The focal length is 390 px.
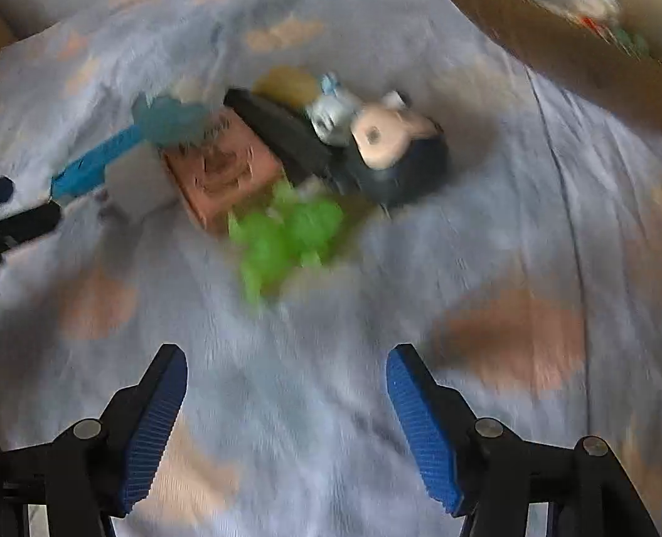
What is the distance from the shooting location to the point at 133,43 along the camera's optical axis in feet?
0.76

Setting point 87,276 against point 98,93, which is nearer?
point 87,276

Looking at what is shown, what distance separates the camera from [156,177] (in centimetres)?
15.8

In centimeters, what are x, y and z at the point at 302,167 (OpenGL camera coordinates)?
(-1.1, 4.1, -15.2)

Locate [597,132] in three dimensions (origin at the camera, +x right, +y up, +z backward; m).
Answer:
(0.139, 0.066, -0.155)

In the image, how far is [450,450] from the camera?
71 millimetres

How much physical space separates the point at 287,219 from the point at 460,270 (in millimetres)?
67

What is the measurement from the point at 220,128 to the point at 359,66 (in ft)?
0.29

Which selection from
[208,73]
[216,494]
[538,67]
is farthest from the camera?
[208,73]

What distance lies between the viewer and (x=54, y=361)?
148 mm

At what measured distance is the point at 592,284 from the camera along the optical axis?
0.420 ft

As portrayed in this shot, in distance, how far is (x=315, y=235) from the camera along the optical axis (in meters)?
0.14

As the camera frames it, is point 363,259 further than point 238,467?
Yes

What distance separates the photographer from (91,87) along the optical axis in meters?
0.23

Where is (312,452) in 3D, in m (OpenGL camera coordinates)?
(-0.005, -0.062, -0.121)

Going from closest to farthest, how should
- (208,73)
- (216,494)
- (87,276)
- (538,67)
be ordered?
(216,494) < (538,67) < (87,276) < (208,73)

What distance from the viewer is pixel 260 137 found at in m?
0.16

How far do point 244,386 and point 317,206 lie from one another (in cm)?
7.1

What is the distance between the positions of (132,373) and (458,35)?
0.828 ft

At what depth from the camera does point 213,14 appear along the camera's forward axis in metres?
0.23

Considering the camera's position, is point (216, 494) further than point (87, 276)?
No

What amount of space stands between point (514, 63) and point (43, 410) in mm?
307

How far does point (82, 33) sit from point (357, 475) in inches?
17.08
